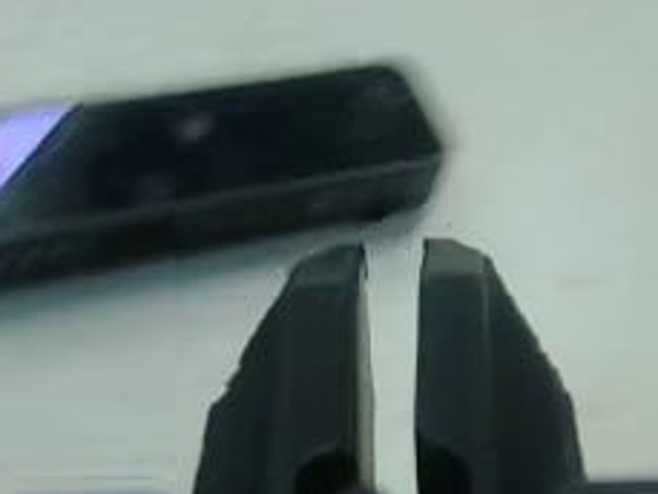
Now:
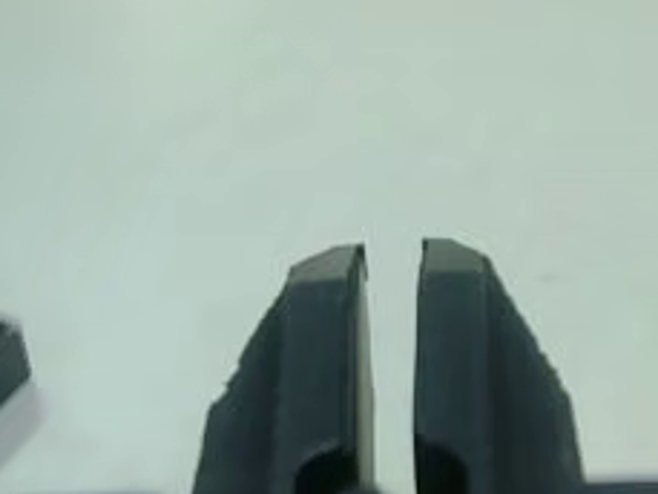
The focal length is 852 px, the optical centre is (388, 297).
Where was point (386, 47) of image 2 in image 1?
out of view
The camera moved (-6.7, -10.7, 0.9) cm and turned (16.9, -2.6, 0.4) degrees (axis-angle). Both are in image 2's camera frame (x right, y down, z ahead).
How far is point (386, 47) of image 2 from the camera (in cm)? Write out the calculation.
In image 1: out of view, so can't triangulate
Depth by eye ~ 42.7 cm
